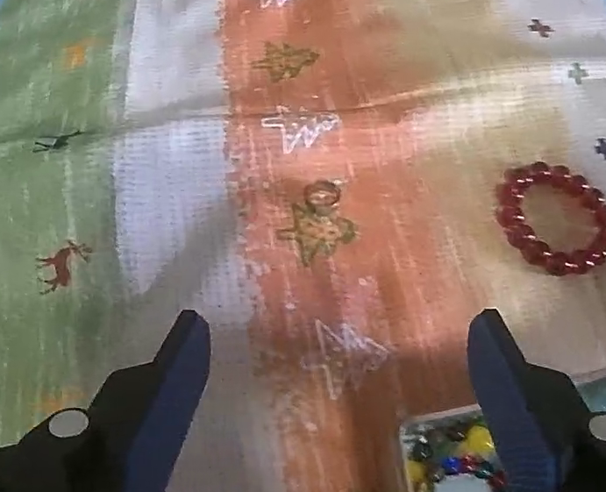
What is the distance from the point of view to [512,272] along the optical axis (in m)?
0.272

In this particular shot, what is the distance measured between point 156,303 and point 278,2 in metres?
0.230

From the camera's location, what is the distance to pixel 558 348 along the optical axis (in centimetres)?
25.3

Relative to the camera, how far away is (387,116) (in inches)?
11.92

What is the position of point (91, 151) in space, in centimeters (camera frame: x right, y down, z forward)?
(-12.0, -5.1, 28.5)

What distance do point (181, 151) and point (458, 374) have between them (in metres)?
0.186

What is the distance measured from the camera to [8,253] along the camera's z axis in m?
0.271

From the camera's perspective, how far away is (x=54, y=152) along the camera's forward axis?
0.287 meters

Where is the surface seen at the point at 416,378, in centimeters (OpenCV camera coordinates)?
(5.3, 6.4, 24.9)

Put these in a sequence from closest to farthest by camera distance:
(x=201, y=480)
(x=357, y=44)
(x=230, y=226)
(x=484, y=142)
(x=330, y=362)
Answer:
(x=201, y=480), (x=330, y=362), (x=230, y=226), (x=484, y=142), (x=357, y=44)

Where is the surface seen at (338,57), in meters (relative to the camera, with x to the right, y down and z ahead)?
(0.022, -0.122, 0.334)

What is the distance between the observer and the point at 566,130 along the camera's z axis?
1.004ft

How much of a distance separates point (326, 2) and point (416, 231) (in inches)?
7.32

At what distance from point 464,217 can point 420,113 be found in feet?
0.220

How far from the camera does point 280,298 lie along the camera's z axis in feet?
0.854

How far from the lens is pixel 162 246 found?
27.1 cm

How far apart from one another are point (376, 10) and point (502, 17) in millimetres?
94

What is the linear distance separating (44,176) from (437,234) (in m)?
0.224

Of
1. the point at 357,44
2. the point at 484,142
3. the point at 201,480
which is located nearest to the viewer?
the point at 201,480

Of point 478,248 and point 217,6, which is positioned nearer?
point 478,248

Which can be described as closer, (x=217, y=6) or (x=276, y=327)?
(x=276, y=327)

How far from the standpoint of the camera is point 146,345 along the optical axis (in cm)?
24.7

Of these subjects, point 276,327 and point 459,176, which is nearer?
point 276,327
